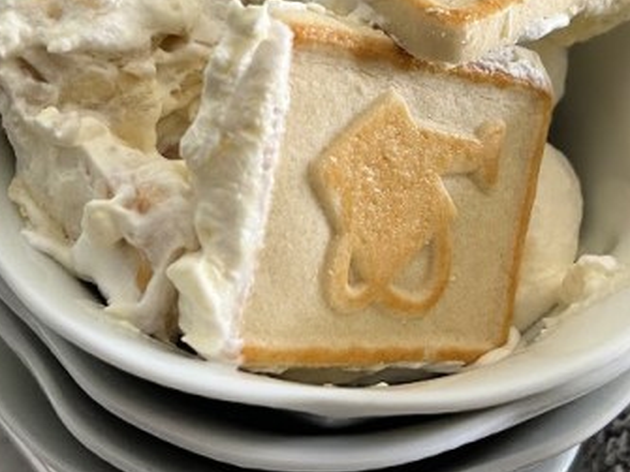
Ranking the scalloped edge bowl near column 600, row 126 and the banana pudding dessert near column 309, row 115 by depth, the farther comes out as the scalloped edge bowl.
